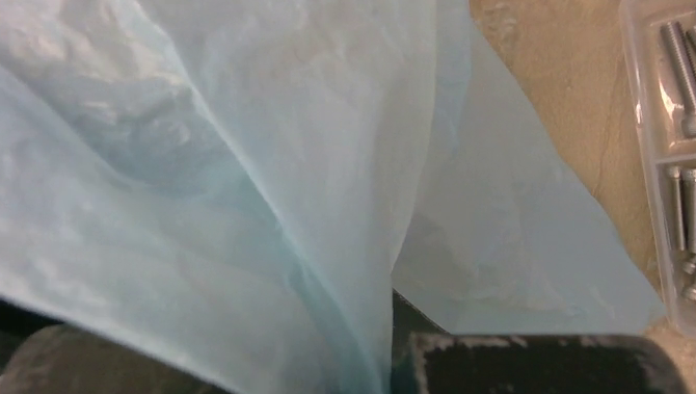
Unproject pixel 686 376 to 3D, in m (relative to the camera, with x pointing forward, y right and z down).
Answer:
(0.193, 0.148, 0.078)

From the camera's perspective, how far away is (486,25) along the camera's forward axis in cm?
23.3

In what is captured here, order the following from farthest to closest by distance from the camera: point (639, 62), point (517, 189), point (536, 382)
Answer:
point (517, 189)
point (639, 62)
point (536, 382)

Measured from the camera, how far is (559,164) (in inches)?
8.53

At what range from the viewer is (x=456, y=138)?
0.227m

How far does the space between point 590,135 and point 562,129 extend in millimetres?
13

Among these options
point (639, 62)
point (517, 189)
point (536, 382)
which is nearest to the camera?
point (536, 382)

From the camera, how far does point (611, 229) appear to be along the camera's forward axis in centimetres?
20.5

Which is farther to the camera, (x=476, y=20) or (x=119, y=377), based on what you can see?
(x=476, y=20)

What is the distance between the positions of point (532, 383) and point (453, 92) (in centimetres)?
20.3

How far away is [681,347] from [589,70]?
5.11 inches

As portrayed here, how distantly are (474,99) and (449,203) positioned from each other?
5.5 centimetres

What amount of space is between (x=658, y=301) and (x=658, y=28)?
119 millimetres

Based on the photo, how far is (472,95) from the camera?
0.230 m

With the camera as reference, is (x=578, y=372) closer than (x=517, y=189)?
Yes

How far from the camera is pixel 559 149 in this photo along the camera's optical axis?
8.52 inches

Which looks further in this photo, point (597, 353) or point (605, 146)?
point (605, 146)

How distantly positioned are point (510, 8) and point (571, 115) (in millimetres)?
63

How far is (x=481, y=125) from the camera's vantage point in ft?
0.751

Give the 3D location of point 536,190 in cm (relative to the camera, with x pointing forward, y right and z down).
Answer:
(22.2, 9.4, -0.3)

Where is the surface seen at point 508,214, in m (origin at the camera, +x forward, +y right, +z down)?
(0.226, 0.081, 0.009)

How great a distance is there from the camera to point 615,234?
0.670 ft

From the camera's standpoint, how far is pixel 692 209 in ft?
0.582
